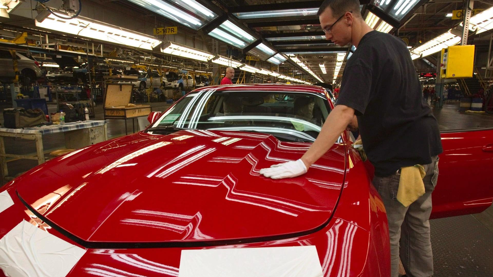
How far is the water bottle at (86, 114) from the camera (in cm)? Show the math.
Edges: (86, 107), (87, 120)
Actual span ≈ 25.0 cm
Span in pixels = √((87 - 86)² + (120 - 107)²) = 13 px
Focal length ≈ 280 px
Distance from the camera = focal length · actual span / span in pixels = 280 · 25.0 / 13 = 538.5 cm
